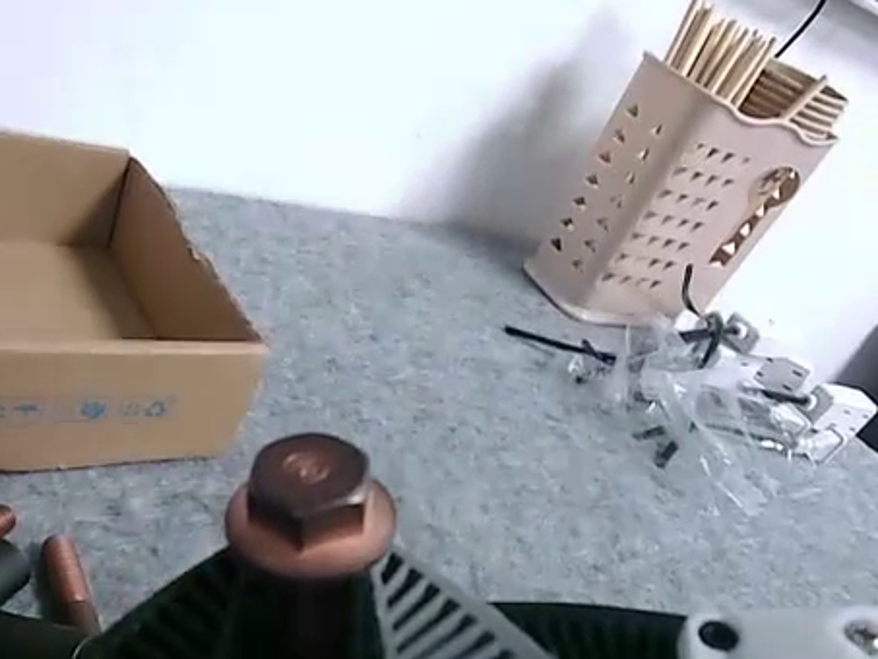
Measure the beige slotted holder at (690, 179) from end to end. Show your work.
Real size ~ 15.4 cm
Endpoints: (607, 323), (734, 107)
Apparent size = sqrt((734 - 607)**2 + (323 - 107)**2) = 251 px
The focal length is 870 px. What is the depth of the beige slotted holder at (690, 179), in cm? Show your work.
Depth = focal length * real size / apparent size = 870 * 15.4 / 251 = 53.4 cm
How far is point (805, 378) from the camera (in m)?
0.590
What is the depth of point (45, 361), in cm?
25.8
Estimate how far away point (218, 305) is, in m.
0.342
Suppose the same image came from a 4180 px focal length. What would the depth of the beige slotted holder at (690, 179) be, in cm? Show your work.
Depth = focal length * real size / apparent size = 4180 * 15.4 / 251 = 256.5 cm
